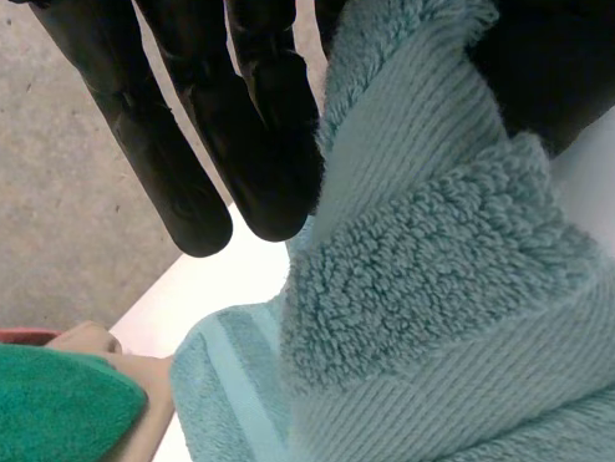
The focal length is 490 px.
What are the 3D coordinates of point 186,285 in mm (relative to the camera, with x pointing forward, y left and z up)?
(558, 137, -62)

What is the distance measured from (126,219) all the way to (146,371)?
0.982ft

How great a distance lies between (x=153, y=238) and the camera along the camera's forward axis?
65.0 cm

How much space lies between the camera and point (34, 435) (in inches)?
11.17

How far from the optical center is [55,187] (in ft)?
1.948

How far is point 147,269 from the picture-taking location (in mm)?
653

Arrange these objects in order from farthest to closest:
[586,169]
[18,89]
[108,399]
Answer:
[18,89]
[108,399]
[586,169]

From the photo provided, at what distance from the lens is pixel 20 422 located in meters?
0.290

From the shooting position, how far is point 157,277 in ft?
2.163

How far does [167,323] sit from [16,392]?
0.205 metres

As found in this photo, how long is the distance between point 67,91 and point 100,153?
0.254 ft

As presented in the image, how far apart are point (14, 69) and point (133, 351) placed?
0.341 metres

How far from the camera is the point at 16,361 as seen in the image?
1.143 ft

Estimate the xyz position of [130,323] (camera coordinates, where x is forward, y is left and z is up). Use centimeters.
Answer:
(60.2, 21.6, -11.3)

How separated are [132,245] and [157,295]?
0.269 ft

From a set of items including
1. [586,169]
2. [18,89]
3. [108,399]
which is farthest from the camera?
[18,89]

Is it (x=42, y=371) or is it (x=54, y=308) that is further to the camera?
(x=54, y=308)

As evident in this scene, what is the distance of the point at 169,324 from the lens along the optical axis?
504mm

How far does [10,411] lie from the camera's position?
0.296m

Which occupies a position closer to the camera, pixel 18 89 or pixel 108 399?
pixel 108 399

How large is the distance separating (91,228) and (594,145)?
555 millimetres

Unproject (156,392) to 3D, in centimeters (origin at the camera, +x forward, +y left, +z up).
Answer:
(36.5, 11.3, -12.1)
